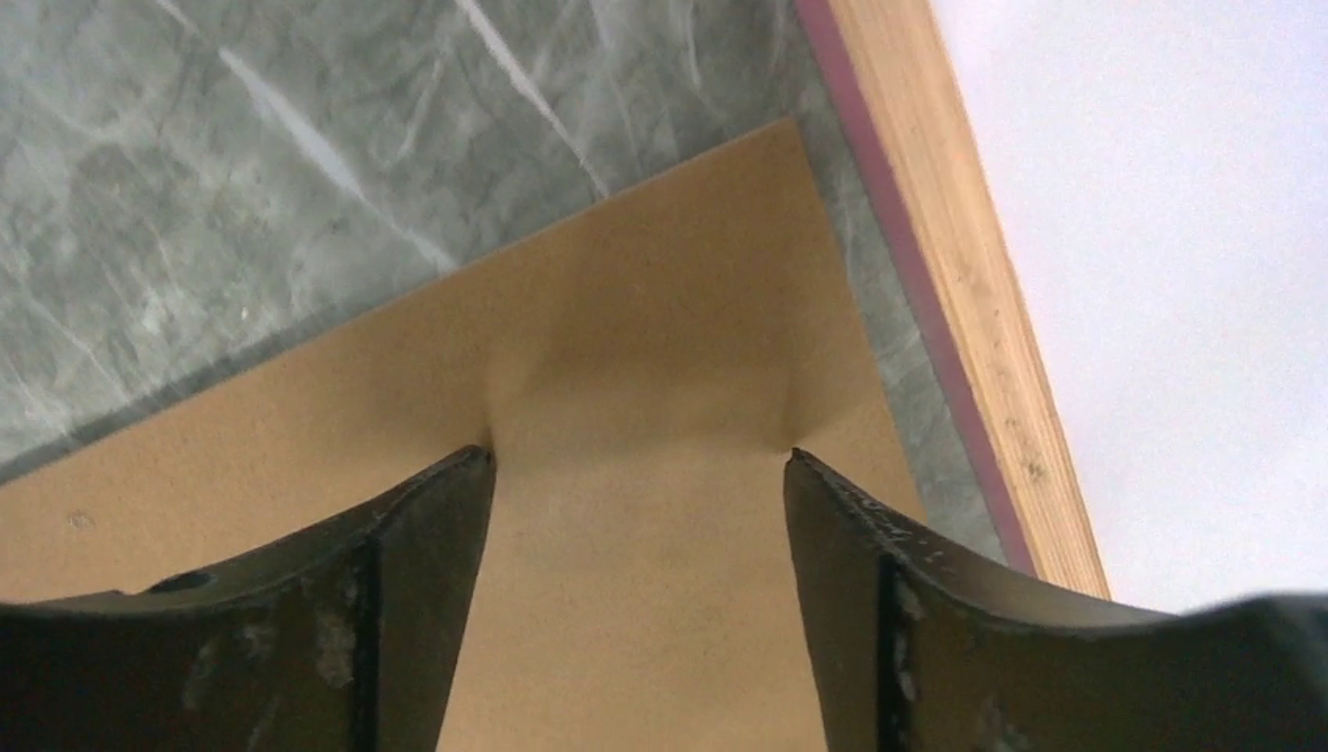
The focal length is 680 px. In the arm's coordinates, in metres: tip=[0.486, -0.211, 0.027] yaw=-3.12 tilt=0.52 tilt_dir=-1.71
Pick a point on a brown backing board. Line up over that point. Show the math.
Brown backing board: at (638, 351)
Where the gripper would land: (632, 440)
Error right in the picture: about 0.001 m
Error up in the picture: about 0.022 m
Picture right, in the arm's axes = (cos(yaw), sin(yaw)) = (cos(-3.12), sin(-3.12)) = (-1.000, -0.022)
Picture up, in the arm's axes = (-sin(yaw), cos(yaw)) = (0.022, -1.000)
Move = error right * picture right + error up * picture up = 0.001 * (-1.000, -0.022) + 0.022 * (0.022, -1.000) = (-0.001, -0.022) m
New position = tip + move = (0.486, -0.211) + (-0.001, -0.022) = (0.485, -0.233) m
Length of the move = sqrt((-0.001)^2 + (-0.022)^2) = 0.022 m
Lined up before the move (within 0.02 m)? 0.022 >= 0.02, so no
